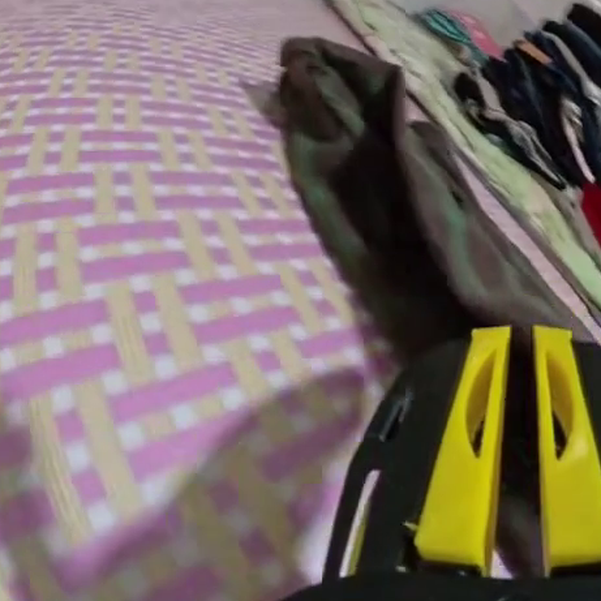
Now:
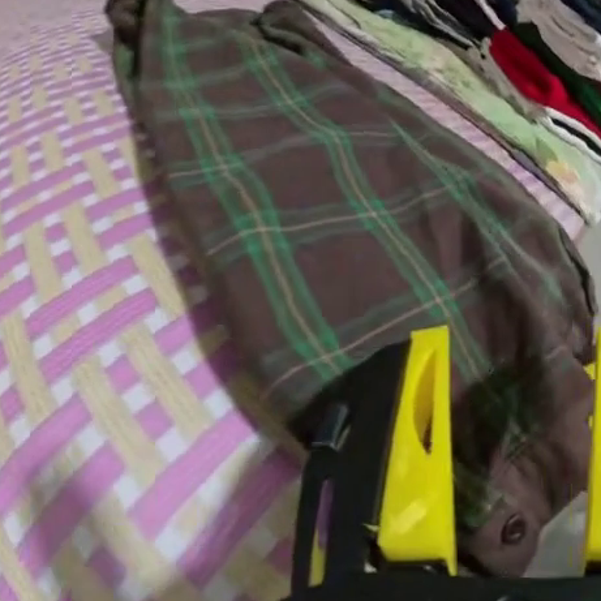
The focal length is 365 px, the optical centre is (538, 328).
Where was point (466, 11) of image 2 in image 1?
[561, 152]
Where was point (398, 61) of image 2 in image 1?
[504, 197]
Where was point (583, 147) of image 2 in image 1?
out of view
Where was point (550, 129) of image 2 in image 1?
out of view
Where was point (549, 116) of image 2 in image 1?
out of view
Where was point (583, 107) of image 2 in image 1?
out of view
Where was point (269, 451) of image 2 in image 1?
hidden
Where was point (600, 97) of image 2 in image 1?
out of view
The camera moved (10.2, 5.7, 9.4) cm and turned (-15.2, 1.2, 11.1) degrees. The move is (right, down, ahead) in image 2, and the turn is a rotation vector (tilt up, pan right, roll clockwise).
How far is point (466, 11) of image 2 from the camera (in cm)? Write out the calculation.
Same point in image 1: (561, 152)
Lens distortion: too large to triangulate
Depth ≈ 67.8 cm
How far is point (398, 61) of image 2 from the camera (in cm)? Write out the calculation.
Same point in image 1: (504, 197)
Lens distortion: too large to triangulate
Depth ≈ 52.4 cm
